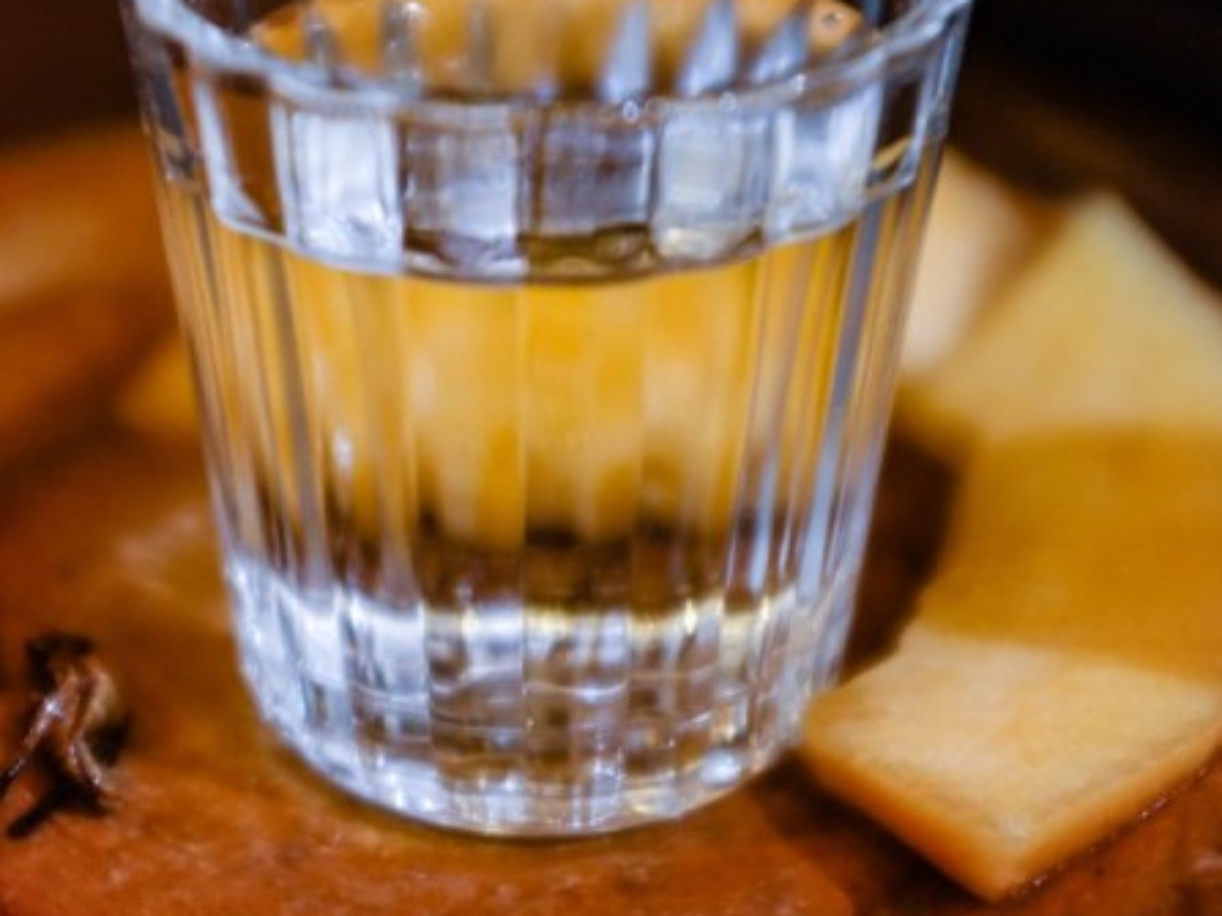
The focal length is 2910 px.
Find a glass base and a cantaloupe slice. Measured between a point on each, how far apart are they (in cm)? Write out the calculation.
Glass base: at (531, 704), depth ~ 20.2 cm
Cantaloupe slice: at (1086, 559), depth ~ 20.8 cm
Gap in the image plane ~ 4.1 cm
Depth gap = 20.8 - 20.2 = 0.6 cm
Distance = sqrt(gap in the image plane**2 + depth gap**2) = sqrt(4.1**2 + 0.6**2) = 4.1 cm
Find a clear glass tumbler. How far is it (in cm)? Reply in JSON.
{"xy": [542, 283], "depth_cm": 18.8}
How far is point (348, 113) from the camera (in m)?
0.179
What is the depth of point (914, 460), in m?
0.232
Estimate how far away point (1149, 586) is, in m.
0.202
